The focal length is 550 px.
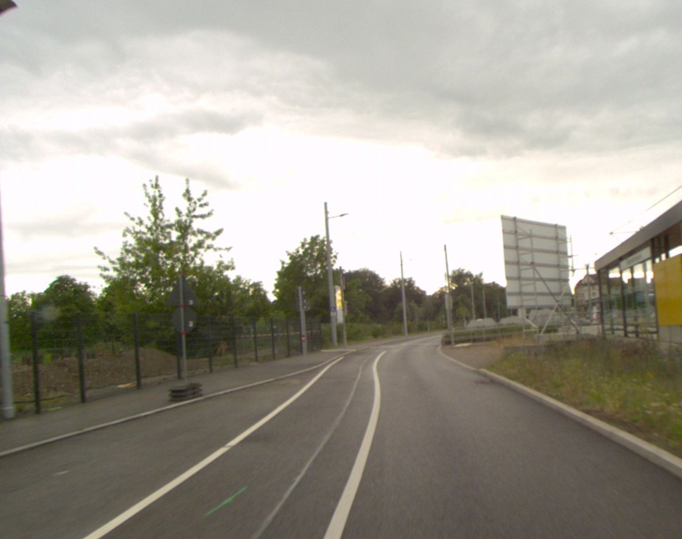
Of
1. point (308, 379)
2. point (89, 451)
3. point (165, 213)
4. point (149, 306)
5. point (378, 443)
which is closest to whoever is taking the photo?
point (378, 443)

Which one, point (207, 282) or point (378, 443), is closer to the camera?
point (378, 443)

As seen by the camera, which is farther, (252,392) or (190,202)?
(190,202)

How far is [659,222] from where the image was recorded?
1245 centimetres

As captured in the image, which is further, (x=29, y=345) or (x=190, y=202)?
(x=190, y=202)

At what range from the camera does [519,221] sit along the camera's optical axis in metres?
18.0

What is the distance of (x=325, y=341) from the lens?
3935 cm

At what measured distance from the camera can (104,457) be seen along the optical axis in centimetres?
810

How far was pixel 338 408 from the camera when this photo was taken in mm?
11153

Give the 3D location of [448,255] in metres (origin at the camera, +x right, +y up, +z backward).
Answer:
(7.09, 0.83, -35.10)

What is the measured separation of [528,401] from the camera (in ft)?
33.3

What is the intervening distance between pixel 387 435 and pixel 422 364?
43.7 feet

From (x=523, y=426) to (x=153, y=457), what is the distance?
540 cm

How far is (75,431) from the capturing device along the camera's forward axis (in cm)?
1037

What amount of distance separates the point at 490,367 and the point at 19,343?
1264 cm

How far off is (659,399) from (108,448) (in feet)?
27.8

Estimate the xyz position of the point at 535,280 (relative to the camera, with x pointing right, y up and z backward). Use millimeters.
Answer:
(6318, -367, -17080)

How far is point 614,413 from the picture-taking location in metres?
7.58

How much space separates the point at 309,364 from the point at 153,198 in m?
22.9

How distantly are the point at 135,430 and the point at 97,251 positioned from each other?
33907mm

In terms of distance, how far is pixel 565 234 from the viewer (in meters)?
19.5

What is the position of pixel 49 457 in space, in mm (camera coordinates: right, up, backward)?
(-4089, -2738, -8422)

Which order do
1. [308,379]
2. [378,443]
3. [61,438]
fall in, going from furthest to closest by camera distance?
[308,379] > [61,438] > [378,443]
